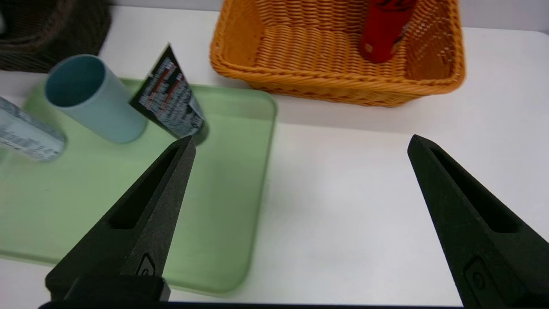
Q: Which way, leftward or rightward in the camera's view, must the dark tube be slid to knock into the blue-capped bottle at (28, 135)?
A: leftward
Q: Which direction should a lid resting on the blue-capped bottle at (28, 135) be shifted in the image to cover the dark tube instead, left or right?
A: right
